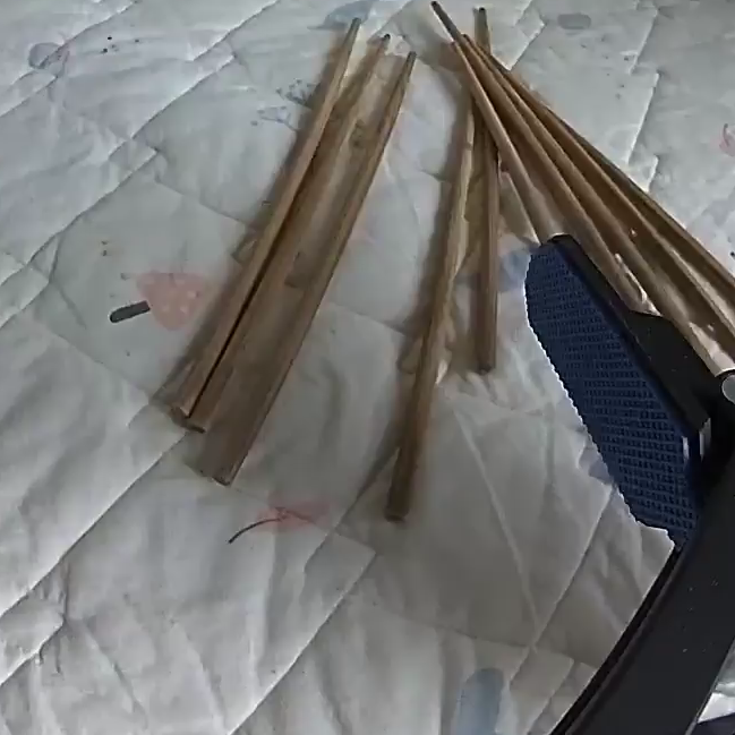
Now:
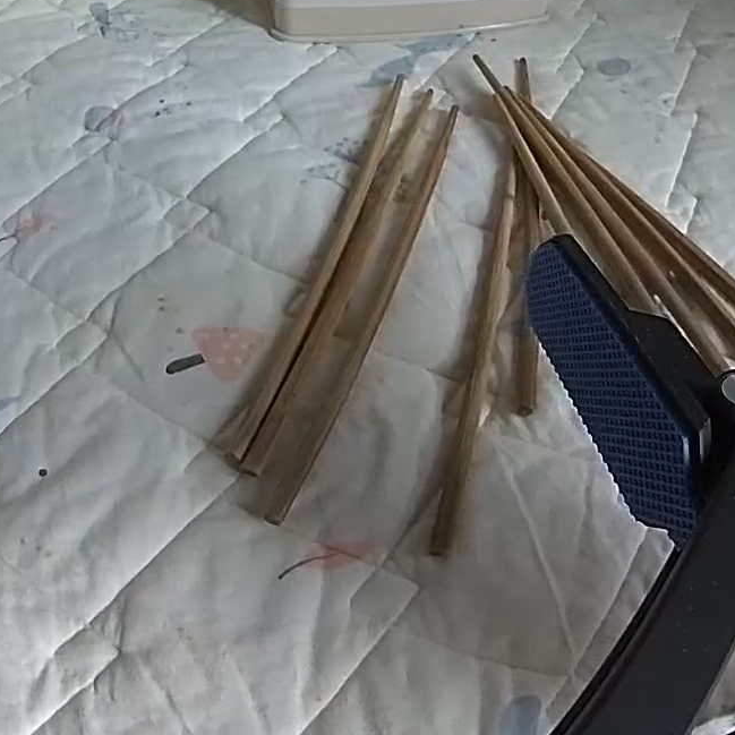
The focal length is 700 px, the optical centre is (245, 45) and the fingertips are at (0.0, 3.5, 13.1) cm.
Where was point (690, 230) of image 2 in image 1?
[652, 189]
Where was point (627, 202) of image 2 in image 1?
[590, 159]
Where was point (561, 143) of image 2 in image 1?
[522, 96]
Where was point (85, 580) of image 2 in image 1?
[26, 542]
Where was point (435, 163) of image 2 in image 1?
[391, 110]
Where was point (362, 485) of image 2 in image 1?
[315, 442]
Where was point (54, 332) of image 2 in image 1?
out of view
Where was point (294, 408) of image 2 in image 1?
[244, 361]
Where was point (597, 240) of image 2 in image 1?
[559, 197]
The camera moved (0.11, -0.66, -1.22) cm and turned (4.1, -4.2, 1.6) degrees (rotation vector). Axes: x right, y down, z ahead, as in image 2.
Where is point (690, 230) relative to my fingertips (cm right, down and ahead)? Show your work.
Match in image 1: (652, 189)
Lens distortion: too large to triangulate
Depth by eye ≈ 27.3 cm
Right of the camera ≈ 21.0 cm
Down from the camera ≈ 8.7 cm
Offset = (right, down, depth) - fingertips = (21.0, 8.7, 27.3) - (0.0, 3.5, 13.1) = (21.0, 5.2, 14.2) cm
Between the fingers? no
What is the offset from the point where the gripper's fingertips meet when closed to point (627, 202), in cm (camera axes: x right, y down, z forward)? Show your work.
Match in image 1: (590, 159)
Lens distortion: too large to triangulate
Depth by eye ≈ 28.5 cm
Right of the camera ≈ 17.8 cm
Down from the camera ≈ 7.3 cm
Offset = (right, down, depth) - fingertips = (17.8, 7.3, 28.5) - (0.0, 3.5, 13.1) = (17.8, 3.8, 15.4) cm
Between the fingers? no
